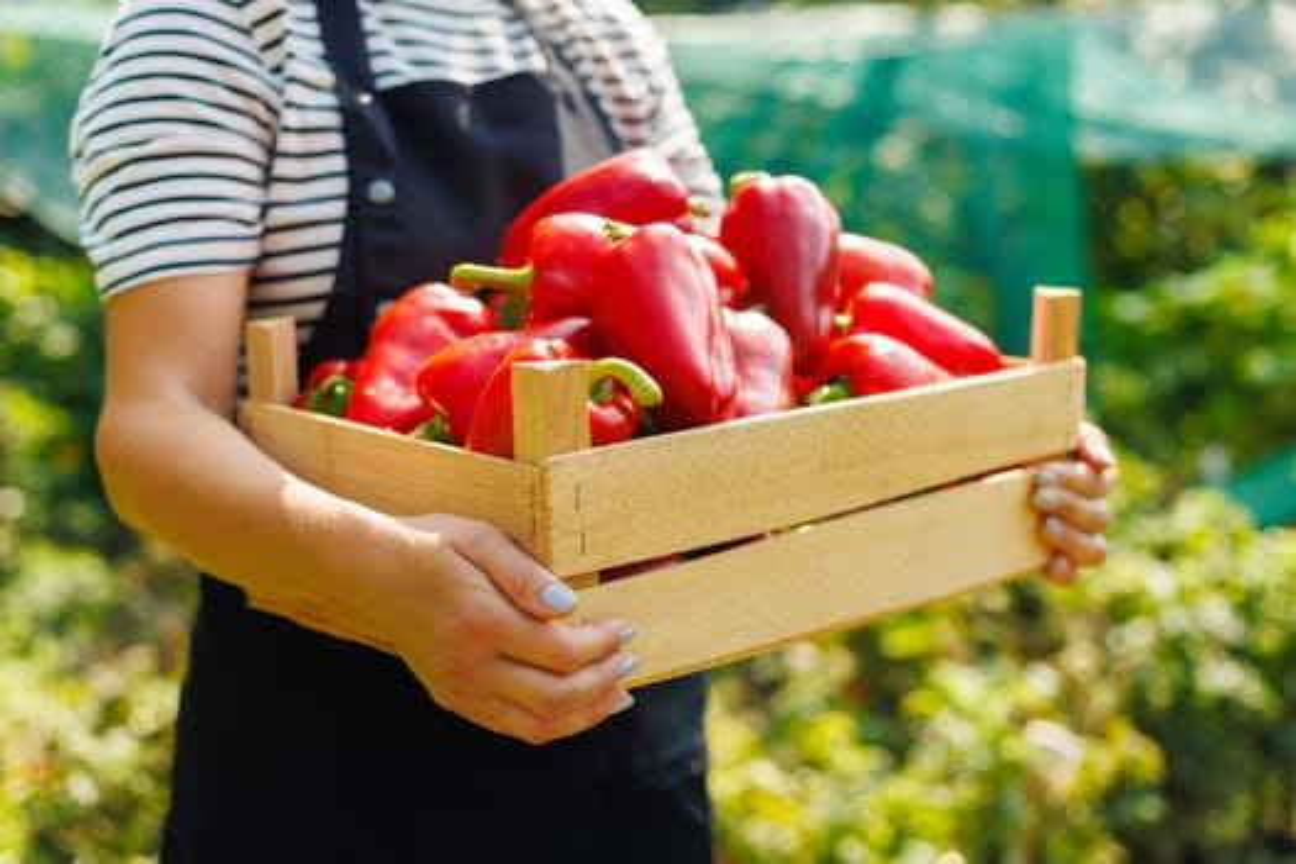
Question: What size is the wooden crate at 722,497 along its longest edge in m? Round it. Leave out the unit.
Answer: 0.4

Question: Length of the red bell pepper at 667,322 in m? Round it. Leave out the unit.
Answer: 0.1

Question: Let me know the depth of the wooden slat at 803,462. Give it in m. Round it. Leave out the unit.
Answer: 1.4

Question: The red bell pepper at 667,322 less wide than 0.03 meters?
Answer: No.

